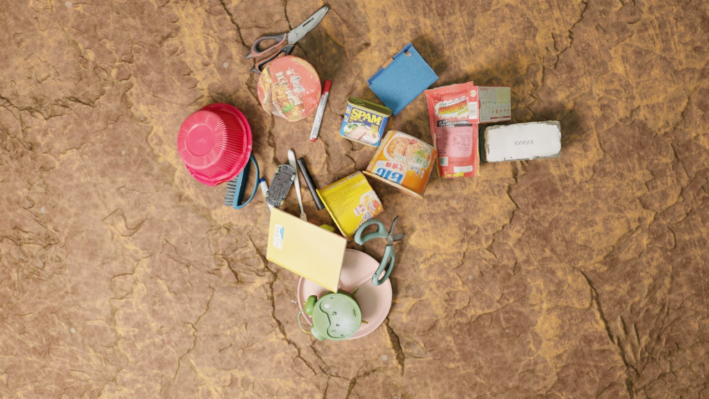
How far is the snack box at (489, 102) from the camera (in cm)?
109.9
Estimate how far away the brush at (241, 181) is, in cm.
119.5
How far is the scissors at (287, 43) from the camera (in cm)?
115.7
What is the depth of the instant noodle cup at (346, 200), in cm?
115.6
